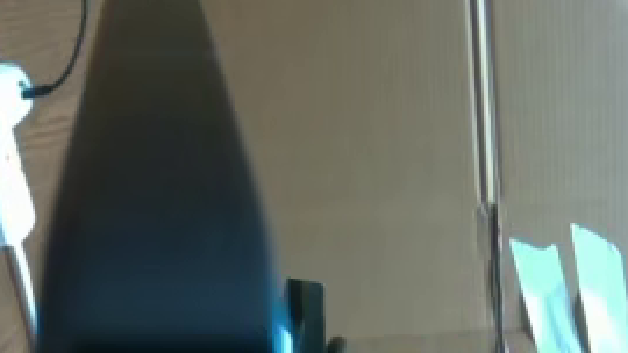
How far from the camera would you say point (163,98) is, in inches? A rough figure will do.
3 inches
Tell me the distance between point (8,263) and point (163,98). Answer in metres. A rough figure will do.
0.62 metres
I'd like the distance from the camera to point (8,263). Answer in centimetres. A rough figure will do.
64 centimetres
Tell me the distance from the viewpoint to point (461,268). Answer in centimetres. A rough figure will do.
101 centimetres
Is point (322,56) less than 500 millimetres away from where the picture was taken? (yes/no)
no
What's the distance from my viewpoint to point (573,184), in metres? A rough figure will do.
0.97 metres
